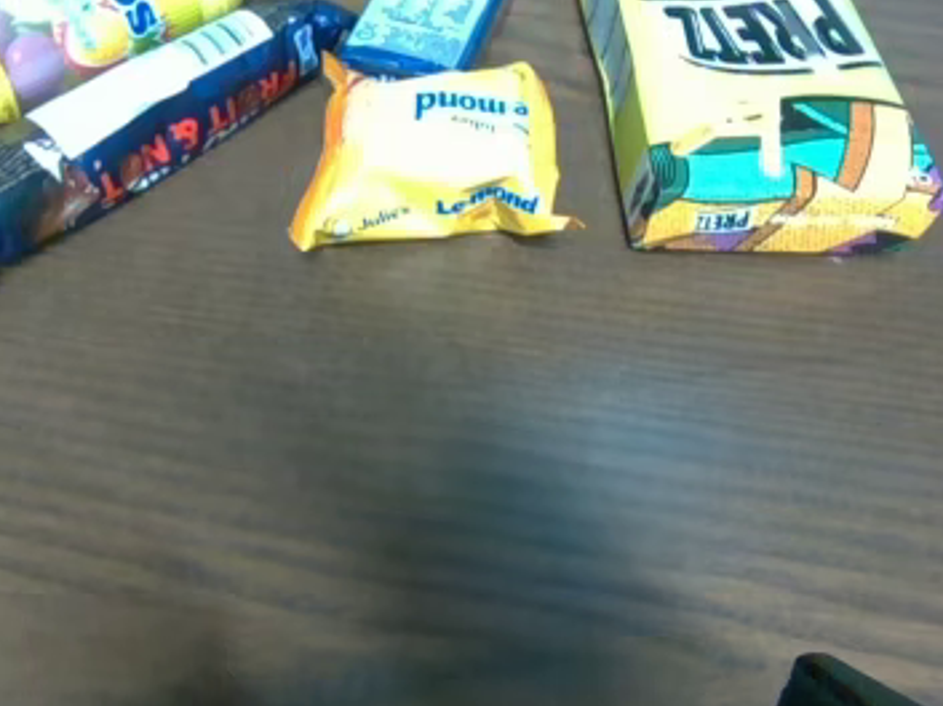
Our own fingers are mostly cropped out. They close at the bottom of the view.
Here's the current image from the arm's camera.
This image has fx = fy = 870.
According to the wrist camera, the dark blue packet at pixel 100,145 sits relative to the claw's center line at 29 mm up.
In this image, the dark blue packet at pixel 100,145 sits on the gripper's left.
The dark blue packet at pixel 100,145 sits 235 mm from the camera.
